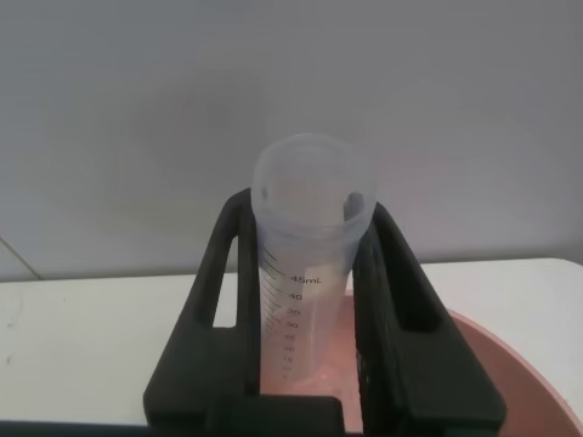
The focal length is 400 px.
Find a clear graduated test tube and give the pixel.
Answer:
(304, 260)

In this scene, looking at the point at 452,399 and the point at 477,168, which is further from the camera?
the point at 477,168

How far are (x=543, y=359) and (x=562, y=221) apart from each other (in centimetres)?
8.5

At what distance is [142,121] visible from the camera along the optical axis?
0.588ft

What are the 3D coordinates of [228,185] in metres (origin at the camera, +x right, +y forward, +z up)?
(-0.034, 0.214, 0.018)

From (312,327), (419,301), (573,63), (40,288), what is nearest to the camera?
(419,301)

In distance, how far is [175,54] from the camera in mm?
155

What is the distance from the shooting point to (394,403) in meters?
0.069

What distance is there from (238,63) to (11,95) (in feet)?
0.330

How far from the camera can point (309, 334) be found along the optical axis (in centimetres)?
13.7

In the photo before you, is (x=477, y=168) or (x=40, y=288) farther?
(x=40, y=288)

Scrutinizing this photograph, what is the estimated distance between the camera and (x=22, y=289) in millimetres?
267

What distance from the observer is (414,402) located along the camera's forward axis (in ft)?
0.218

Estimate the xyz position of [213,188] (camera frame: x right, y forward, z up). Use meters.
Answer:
(-0.043, 0.215, 0.016)

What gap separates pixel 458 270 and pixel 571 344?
7.2cm

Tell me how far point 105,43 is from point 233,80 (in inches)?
2.04

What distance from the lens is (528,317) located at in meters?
0.246

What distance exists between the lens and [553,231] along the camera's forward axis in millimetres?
259
